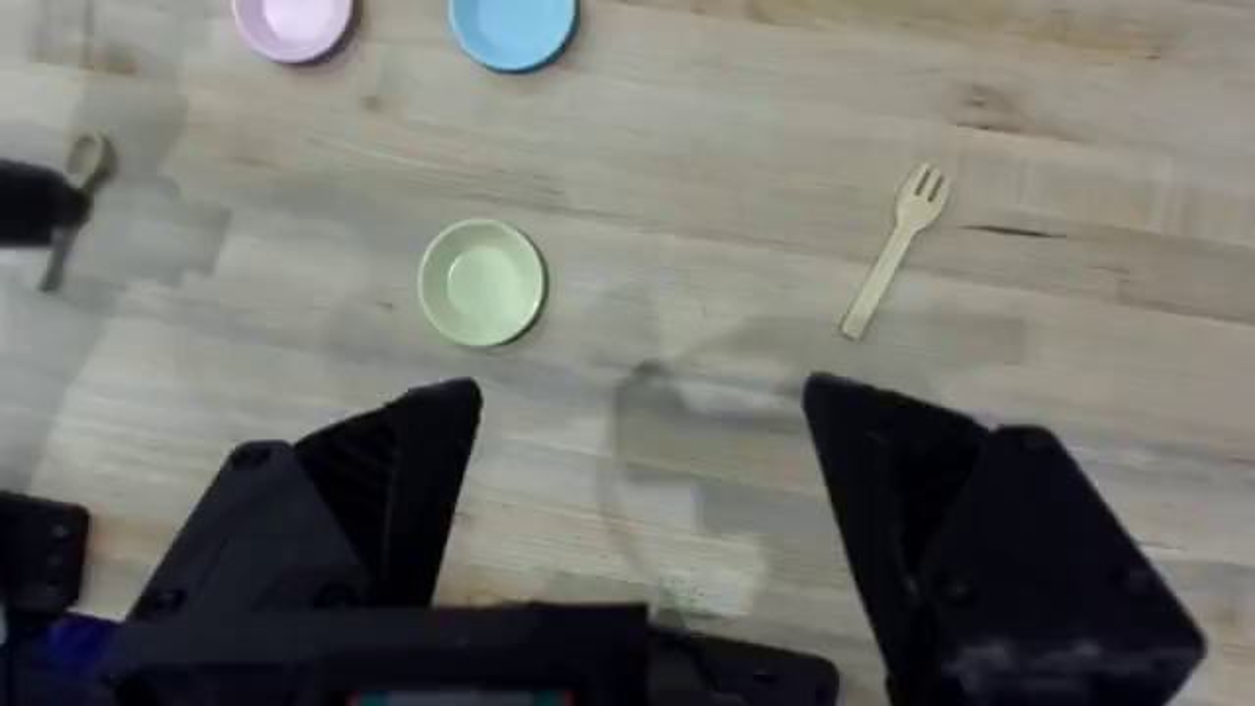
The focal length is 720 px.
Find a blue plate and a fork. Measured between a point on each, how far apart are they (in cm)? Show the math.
Blue plate: pixel (512, 32), depth ≈ 45.0 cm
Fork: pixel (926, 187), depth ≈ 43.2 cm
Offset across the image ≈ 27.2 cm
Depth offset = 45.0 − 43.2 = 1.8 cm
Total distance = √(offset across the image² + depth offset²) = √(27.2² + 1.8²) = 27.3 cm
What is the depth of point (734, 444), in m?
0.44
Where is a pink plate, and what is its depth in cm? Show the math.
Position in the image: (295, 30)
Edge pixels: (242, 31), (346, 31)
Span in the image = 346 − 242 = 104 px
Real span ≈ 6.9 cm
Depth = focal length × real span ÷ span in the image = 720 × 6.9 ÷ 104 = 47.8 cm
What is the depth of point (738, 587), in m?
0.44
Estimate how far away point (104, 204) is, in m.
0.47
